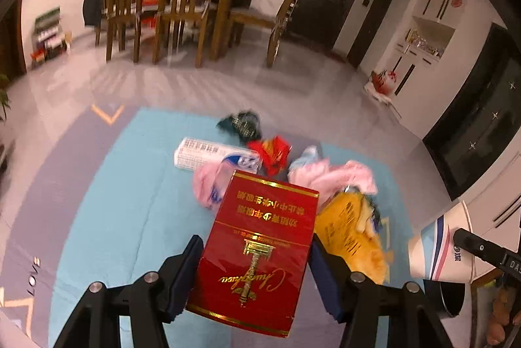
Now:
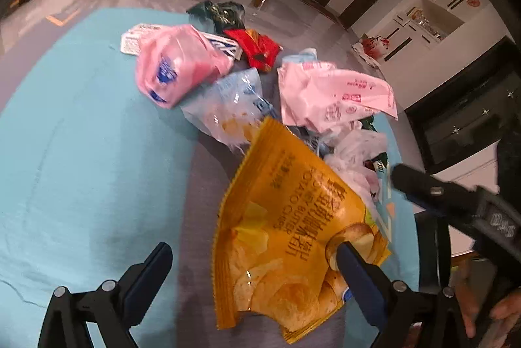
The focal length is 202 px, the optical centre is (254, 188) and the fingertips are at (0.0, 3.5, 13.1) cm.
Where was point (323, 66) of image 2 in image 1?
[319, 168]
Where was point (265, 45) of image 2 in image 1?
[278, 148]
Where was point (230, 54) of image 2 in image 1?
[253, 167]
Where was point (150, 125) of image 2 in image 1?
[208, 228]
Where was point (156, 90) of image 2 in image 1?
[210, 206]
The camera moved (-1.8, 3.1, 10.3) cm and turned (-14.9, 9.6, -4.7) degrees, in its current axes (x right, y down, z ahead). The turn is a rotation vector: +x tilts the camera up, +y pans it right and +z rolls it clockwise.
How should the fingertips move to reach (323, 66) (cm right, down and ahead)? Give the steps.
Match in image 1: (319, 168)
Lens distortion: too large to triangulate
Estimated depth ≈ 16.8 cm
Right of the camera ≈ 7.0 cm
Down from the camera ≈ -12.3 cm
Offset = (right, down, depth) − fingertips = (7.0, -12.3, 16.8) − (0.0, 3.5, 13.1) = (7.0, -15.8, 3.7) cm
Between the fingers? no
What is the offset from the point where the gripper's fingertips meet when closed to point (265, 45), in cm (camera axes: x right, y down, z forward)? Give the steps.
Match in image 1: (278, 148)
Lens distortion: too large to triangulate
Estimated depth ≈ 20.5 cm
Right of the camera ≈ 1.4 cm
Down from the camera ≈ -17.8 cm
Offset = (right, down, depth) − fingertips = (1.4, -17.8, 20.5) − (0.0, 3.5, 13.1) = (1.4, -21.3, 7.4) cm
Between the fingers? no
